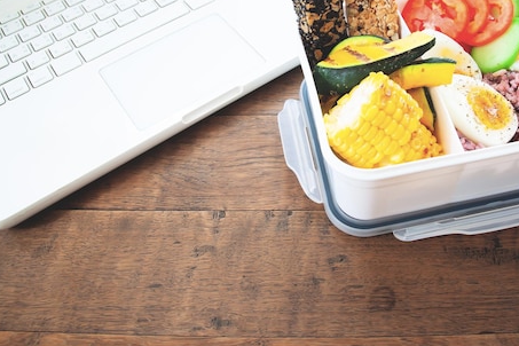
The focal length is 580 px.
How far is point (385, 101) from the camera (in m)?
0.287
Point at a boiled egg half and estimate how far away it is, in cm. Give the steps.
Location: (479, 111)
Edge pixels: (443, 85), (511, 138)
Apparent span = √((511 - 443)² + (138 - 85)²) = 86 px
Actual span ≈ 4.7 cm
Depth = focal length · actual span / apparent span = 580 · 4.7 / 86 = 31.7 cm
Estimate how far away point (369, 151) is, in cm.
28.8
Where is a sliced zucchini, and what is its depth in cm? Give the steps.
Location: (367, 61)
Edge pixels: (315, 78), (433, 38)
Apparent span = √((433 - 315)² + (78 - 38)²) = 125 px
Actual span ≈ 6.5 cm
Depth = focal length · actual span / apparent span = 580 · 6.5 / 125 = 30.2 cm
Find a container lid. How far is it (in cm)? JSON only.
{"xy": [416, 220], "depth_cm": 31.2}
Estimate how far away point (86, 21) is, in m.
0.403
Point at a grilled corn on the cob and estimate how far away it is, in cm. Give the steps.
Location: (378, 125)
Edge pixels: (329, 111), (441, 147)
Apparent span = √((441 - 329)² + (147 - 111)²) = 118 px
Actual span ≈ 5.9 cm
Depth = focal length · actual span / apparent span = 580 · 5.9 / 118 = 29.0 cm
